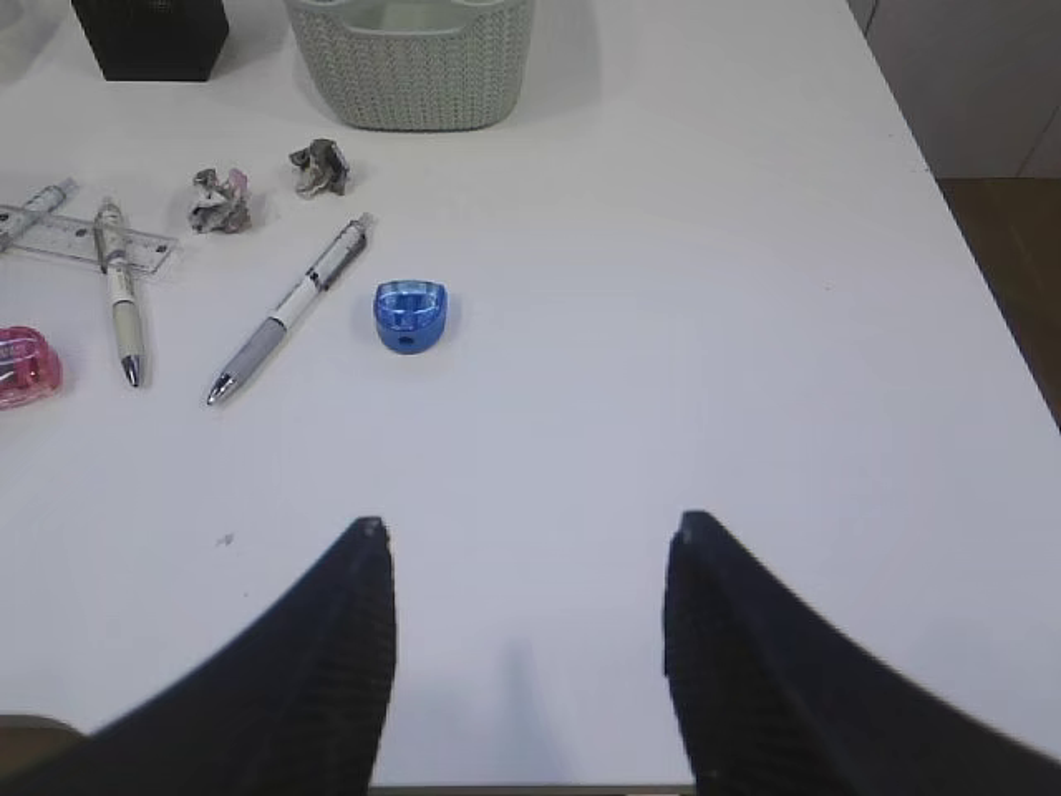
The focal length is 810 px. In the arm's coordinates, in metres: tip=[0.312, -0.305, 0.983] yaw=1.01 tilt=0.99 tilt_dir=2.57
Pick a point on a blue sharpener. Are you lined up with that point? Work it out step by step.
Blue sharpener: pixel (410, 307)
Going straight down, the gripper lands at: (511, 746)
Gap right in the picture ≈ -0.051 m
Gap up in the picture ≈ 0.211 m
Picture right, in the arm's axes = (cos(yaw), sin(yaw)) = (cos(1.01), sin(1.01)) = (0.532, 0.847)
Picture up, in the arm's axes = (-sin(yaw), cos(yaw)) = (-0.847, 0.532)
Move = gap right * picture right + gap up * picture up = -0.051 * (0.532, 0.847) + 0.211 * (-0.847, 0.532) = (-0.206, 0.069) m
Goal = tip + move = (0.312, -0.305) + (-0.206, 0.069) = (0.106, -0.236) m
Length of the move = sqrt((-0.206)^2 + 0.069^2) = 0.217 m
Lined up (within 0.02 m)? 0.217 >= 0.02, so no
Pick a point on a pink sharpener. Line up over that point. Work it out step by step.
Pink sharpener: pixel (30, 368)
Going straight down, the gripper lands at: (511, 746)
Gap right in the picture ≈ -0.232 m
Gap up in the picture ≈ 0.173 m
Picture right, in the arm's axes = (cos(yaw), sin(yaw)) = (cos(1.01), sin(1.01)) = (0.532, 0.847)
Picture up, in the arm's axes = (-sin(yaw), cos(yaw)) = (-0.847, 0.532)
Move = gap right * picture right + gap up * picture up = -0.232 * (0.532, 0.847) + 0.173 * (-0.847, 0.532) = (-0.270, -0.104) m
Goal = tip + move = (0.312, -0.305) + (-0.270, -0.104) = (0.042, -0.409) m
Length of the move = sqrt((-0.270)^2 + (-0.104)^2) = 0.289 m
Lined up to begin with (within 0.02 m)? 0.289 >= 0.02, so no
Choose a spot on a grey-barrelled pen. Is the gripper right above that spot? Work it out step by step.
Grey-barrelled pen: pixel (352, 241)
Going straight down, the gripper lands at: (511, 746)
Gap right in the picture ≈ -0.088 m
Gap up in the picture ≈ 0.267 m
Picture right, in the arm's axes = (cos(yaw), sin(yaw)) = (cos(1.01), sin(1.01)) = (0.532, 0.847)
Picture up, in the arm's axes = (-sin(yaw), cos(yaw)) = (-0.847, 0.532)
Move = gap right * picture right + gap up * picture up = -0.088 * (0.532, 0.847) + 0.267 * (-0.847, 0.532) = (-0.273, 0.068) m
Goal = tip + move = (0.312, -0.305) + (-0.273, 0.068) = (0.039, -0.237) m
Length of the move = sqrt((-0.273)^2 + 0.068^2) = 0.281 m
Lined up (within 0.02 m)? 0.281 >= 0.02, so no
